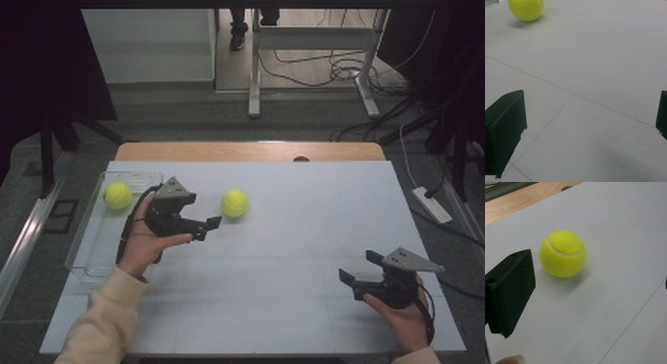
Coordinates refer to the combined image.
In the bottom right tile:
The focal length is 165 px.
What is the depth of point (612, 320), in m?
0.219
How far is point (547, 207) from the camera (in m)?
0.346
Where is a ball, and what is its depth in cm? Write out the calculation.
Pixel: (563, 252)
Edges: (545, 237), (579, 271)
Size in the image = sqrt((579 - 545)^2 + (271 - 237)^2) = 48 px
Physical size ≈ 6.3 cm
Distance = focal length * physical size / size in the image = 165 * 6.3 / 48 = 21.7 cm
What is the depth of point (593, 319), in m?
0.217
